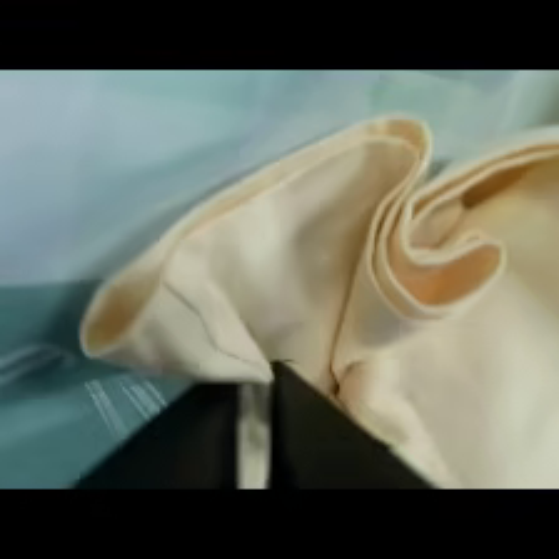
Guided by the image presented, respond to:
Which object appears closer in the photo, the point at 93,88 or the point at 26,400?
the point at 93,88

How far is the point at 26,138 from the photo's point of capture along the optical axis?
0.111 m

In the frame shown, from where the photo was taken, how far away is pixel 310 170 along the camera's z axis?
0.507ft

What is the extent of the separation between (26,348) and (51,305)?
1.1 cm

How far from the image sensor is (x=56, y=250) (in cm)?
12.7

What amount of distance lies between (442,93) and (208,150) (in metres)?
0.084

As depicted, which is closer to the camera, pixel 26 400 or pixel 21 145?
pixel 21 145

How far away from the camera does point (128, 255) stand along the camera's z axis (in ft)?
0.452

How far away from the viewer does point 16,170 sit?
113mm

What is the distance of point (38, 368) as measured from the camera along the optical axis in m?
0.137

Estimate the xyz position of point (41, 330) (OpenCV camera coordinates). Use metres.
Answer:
(-0.049, 0.009, 0.133)

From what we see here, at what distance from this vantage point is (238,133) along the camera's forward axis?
0.464 ft

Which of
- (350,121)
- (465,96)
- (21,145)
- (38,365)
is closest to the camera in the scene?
(21,145)

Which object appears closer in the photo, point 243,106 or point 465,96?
point 243,106

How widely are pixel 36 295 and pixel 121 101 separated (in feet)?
0.147

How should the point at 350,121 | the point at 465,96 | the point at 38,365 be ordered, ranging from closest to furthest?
the point at 38,365, the point at 350,121, the point at 465,96

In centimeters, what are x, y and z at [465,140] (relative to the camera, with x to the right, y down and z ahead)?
(6.8, -4.9, 20.0)

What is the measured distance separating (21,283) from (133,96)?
4.5 cm

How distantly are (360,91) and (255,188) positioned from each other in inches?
1.59

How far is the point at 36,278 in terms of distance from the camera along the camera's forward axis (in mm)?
127

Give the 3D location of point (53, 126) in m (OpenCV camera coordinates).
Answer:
(-0.039, -0.031, 0.113)

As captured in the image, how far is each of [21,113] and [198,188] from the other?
44 millimetres

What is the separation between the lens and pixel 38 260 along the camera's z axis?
0.412 feet
